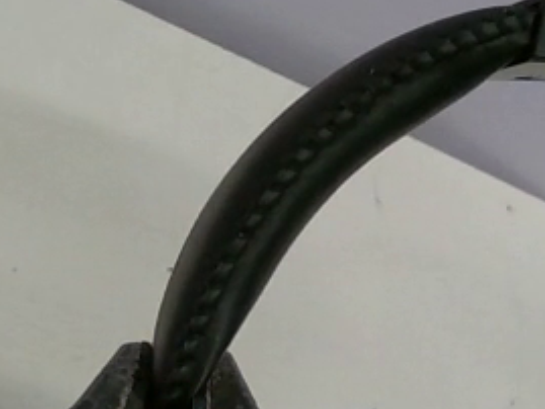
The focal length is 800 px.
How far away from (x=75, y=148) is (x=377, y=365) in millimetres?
227

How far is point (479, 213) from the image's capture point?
608mm

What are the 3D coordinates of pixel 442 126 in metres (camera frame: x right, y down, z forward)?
(0.123, -0.055, 0.599)

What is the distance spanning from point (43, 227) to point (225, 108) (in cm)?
15.4

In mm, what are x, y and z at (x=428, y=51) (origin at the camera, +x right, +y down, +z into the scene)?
(23, -23, 126)

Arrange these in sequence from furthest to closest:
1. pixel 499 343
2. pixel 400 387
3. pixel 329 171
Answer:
pixel 499 343 → pixel 400 387 → pixel 329 171

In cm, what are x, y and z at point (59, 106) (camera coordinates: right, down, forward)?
(-12.1, -5.5, 44.9)

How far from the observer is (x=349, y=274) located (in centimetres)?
51.6

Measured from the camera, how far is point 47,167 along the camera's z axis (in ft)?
1.406

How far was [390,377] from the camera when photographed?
499 mm

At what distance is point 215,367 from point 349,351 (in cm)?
37.4

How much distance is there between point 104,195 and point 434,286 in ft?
0.790

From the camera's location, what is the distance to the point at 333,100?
12.1cm

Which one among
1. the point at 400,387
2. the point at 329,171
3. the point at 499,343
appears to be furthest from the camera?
the point at 499,343

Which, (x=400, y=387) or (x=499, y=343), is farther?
(x=499, y=343)

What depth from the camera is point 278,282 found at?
0.481m

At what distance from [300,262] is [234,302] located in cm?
38.1

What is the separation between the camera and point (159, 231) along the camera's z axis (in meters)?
0.450

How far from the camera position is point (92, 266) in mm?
419

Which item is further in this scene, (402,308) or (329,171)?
(402,308)

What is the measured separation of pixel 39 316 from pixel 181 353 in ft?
0.983

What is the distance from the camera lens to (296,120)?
12.1cm
